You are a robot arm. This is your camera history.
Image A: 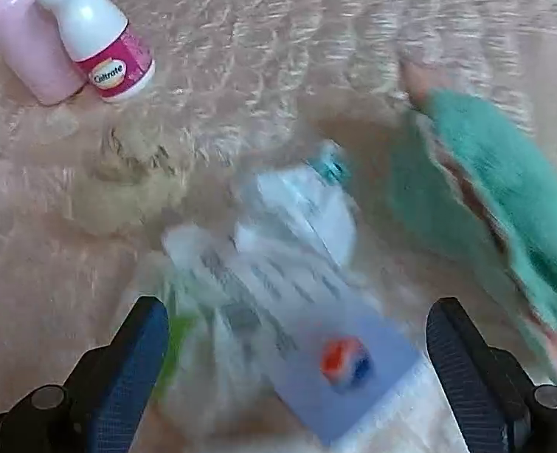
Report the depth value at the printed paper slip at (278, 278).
177mm
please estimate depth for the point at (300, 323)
165mm
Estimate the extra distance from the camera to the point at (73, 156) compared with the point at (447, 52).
60mm
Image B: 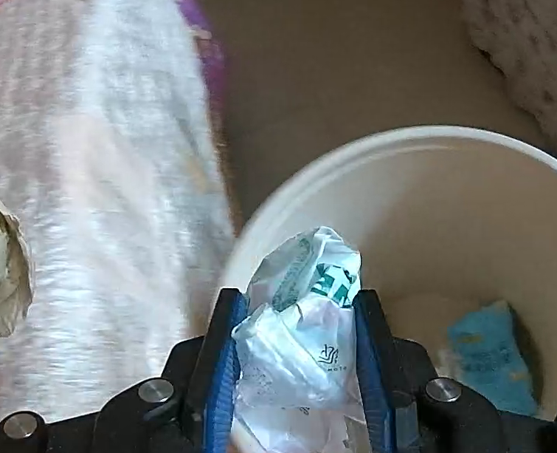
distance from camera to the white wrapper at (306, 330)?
104mm
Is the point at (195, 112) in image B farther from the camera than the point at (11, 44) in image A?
yes
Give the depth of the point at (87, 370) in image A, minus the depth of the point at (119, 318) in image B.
-158mm
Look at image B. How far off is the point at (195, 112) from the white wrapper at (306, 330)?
527mm
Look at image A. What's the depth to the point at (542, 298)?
124mm
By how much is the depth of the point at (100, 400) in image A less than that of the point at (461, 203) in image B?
264mm
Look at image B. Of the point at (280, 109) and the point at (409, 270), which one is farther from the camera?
the point at (280, 109)
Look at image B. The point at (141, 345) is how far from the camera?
253mm
